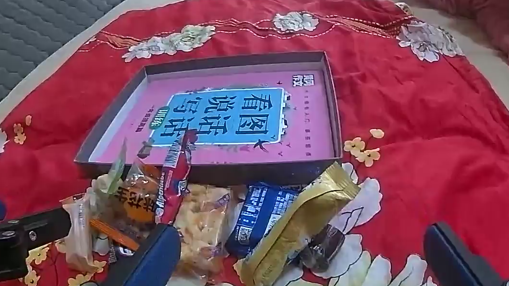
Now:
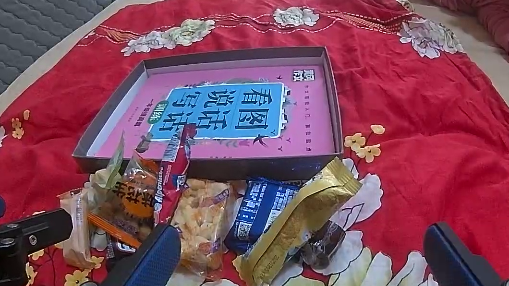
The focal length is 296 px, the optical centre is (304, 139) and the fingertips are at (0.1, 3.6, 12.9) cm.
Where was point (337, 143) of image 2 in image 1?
[337, 148]
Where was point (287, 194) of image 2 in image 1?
[287, 198]
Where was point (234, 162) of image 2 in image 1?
[234, 167]
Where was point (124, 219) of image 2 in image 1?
[125, 223]
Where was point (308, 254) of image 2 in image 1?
[307, 258]
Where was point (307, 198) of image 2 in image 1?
[306, 202]
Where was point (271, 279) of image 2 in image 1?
[271, 282]
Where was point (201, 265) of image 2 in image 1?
[202, 269]
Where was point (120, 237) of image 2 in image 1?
[122, 242]
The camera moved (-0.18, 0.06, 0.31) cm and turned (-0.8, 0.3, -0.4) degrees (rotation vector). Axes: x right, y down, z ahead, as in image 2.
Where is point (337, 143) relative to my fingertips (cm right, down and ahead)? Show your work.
In image 1: (337, 148)
Lens distortion: small
Without the rotation = (337, 148) rotated by (0.8, -0.3, 0.4) degrees = (335, 144)
Parallax in x = 335 − 337 = -2 px, too small to triangulate
Depth ≈ 29.3 cm
Right of the camera = (x − centre x) × depth / focal length = (337 − 304) × 29.3 / 296 = 3.3 cm
Down from the camera = (y − centre y) × depth / focal length = (143 − 139) × 29.3 / 296 = 0.4 cm
From the fingertips = (right, down, depth) − fingertips = (3.3, 0.4, 29.3) − (0.1, 3.6, 12.9) = (3.2, -3.2, 16.4) cm
Between the fingers? no
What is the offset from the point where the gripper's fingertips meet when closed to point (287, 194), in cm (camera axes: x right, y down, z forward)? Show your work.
In image 1: (287, 198)
Lens distortion: small
Without the rotation = (287, 198) rotated by (0.8, -0.3, 0.4) degrees = (285, 194)
Parallax in x = 285 − 287 = -2 px, too small to triangulate
Depth ≈ 24.8 cm
Right of the camera = (x − centre x) × depth / focal length = (287 − 304) × 24.8 / 296 = -1.4 cm
Down from the camera = (y − centre y) × depth / focal length = (194 − 139) × 24.8 / 296 = 4.6 cm
From the fingertips = (right, down, depth) − fingertips = (-1.4, 4.6, 24.8) − (0.1, 3.6, 12.9) = (-1.5, 1.0, 11.9) cm
Between the fingers? no
